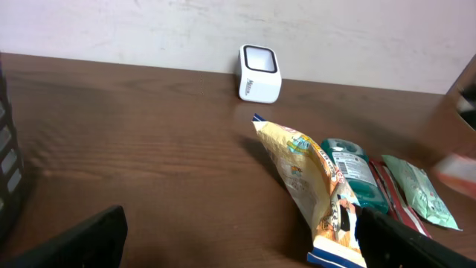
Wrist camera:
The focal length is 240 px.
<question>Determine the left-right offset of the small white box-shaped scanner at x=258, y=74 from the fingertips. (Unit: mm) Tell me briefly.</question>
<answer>38 mm to the right.</answer>
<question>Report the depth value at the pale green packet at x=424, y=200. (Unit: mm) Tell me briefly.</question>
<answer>Looks like 331 mm.</answer>
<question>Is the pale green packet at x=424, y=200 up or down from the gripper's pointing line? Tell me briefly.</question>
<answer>It's down.</answer>
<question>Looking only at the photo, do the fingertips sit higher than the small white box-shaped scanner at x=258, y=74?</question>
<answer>No.</answer>
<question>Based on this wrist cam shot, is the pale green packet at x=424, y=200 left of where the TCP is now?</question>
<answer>No</answer>
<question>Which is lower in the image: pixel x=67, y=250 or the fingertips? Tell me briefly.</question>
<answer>In the image, pixel x=67, y=250 appears lower than the fingertips.</answer>
